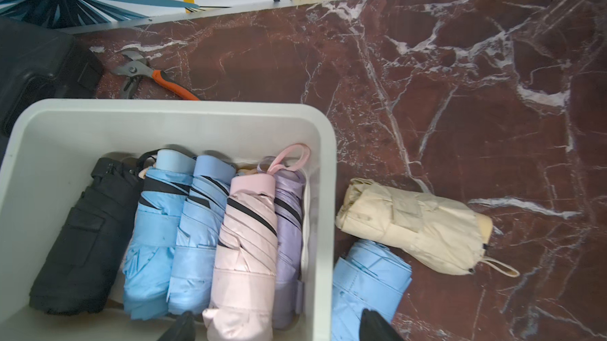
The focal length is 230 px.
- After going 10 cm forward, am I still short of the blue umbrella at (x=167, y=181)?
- yep
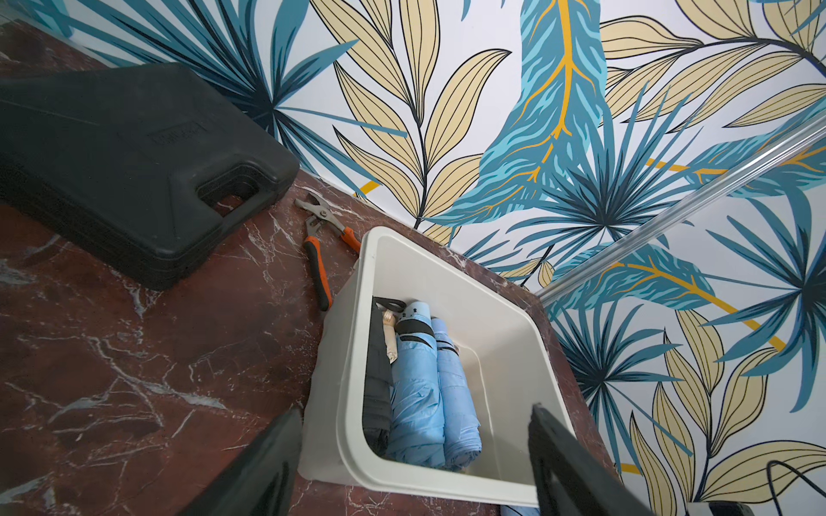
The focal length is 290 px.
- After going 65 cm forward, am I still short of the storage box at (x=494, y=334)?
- nope
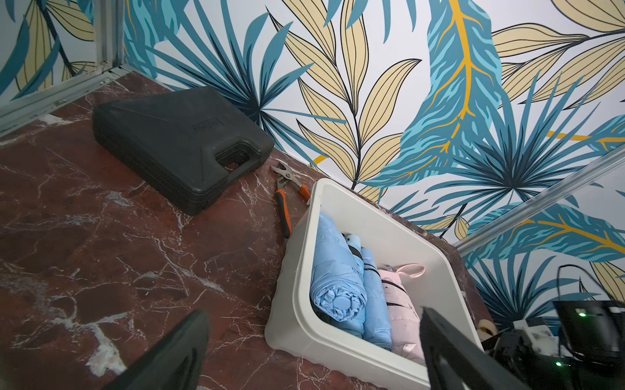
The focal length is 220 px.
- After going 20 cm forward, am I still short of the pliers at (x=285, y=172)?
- yep
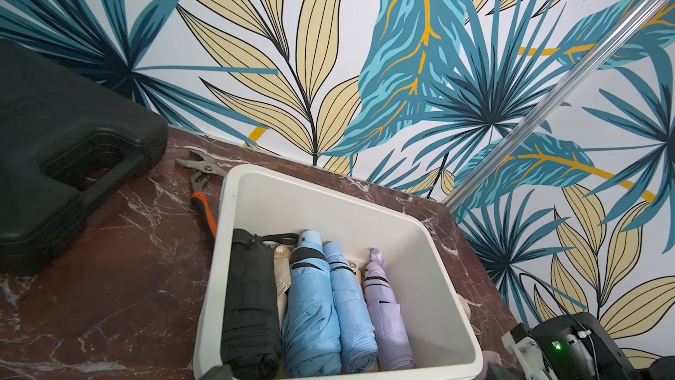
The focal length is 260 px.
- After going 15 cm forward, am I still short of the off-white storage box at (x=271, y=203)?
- yep
